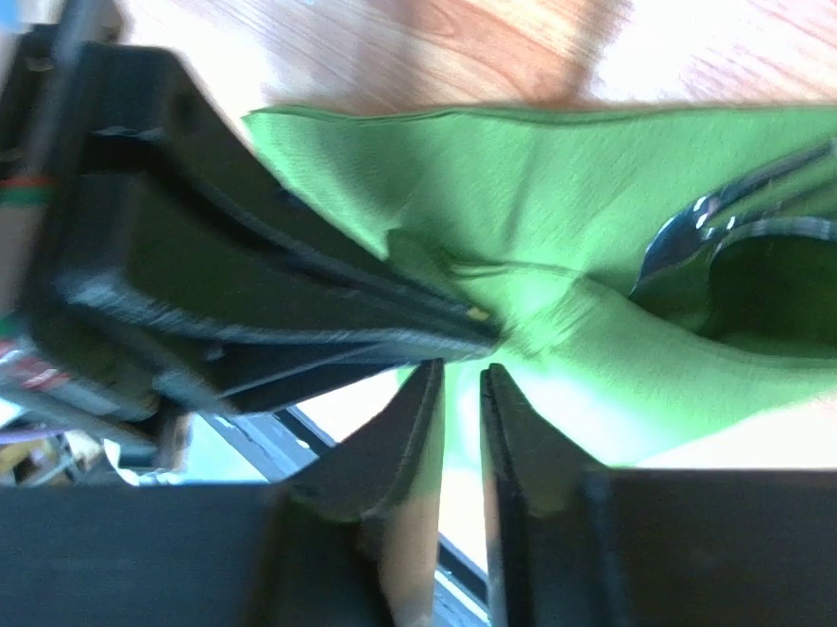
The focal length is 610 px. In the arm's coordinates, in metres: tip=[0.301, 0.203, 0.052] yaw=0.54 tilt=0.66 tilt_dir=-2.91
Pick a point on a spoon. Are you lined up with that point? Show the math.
Spoon: at (830, 284)
Going straight down, the gripper lands at: (535, 297)
Gap right in the image ≈ 0.066 m
Gap up in the image ≈ 0.034 m
Image right, in the arm's axes = (cos(yaw), sin(yaw)) = (cos(0.54), sin(0.54)) = (0.858, 0.514)
Image up, in the arm's axes = (-sin(yaw), cos(yaw)) = (-0.514, 0.858)
Move = gap right × image right + gap up × image up = 0.066 × (0.858, 0.514) + 0.034 × (-0.514, 0.858) = (0.039, 0.063) m
New position = tip + move = (0.301, 0.203) + (0.039, 0.063) = (0.340, 0.266) m
Length of the move = √(0.039² + 0.063²) = 0.074 m
Lined up (within 0.02 m)? 0.074 ≥ 0.02, so no
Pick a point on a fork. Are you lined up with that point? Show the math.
Fork: at (733, 195)
Going straight down, the gripper lands at: (535, 297)
Gap right in the image ≈ 0.043 m
Gap up in the image ≈ 0.046 m
Image right, in the arm's axes = (cos(yaw), sin(yaw)) = (cos(0.54), sin(0.54)) = (0.858, 0.514)
Image up, in the arm's axes = (-sin(yaw), cos(yaw)) = (-0.514, 0.858)
Move = gap right × image right + gap up × image up = 0.043 × (0.858, 0.514) + 0.046 × (-0.514, 0.858) = (0.013, 0.062) m
New position = tip + move = (0.301, 0.203) + (0.013, 0.062) = (0.314, 0.265) m
Length of the move = √(0.013² + 0.062²) = 0.063 m
Lined up (within 0.02 m)? 0.063 ≥ 0.02, so no
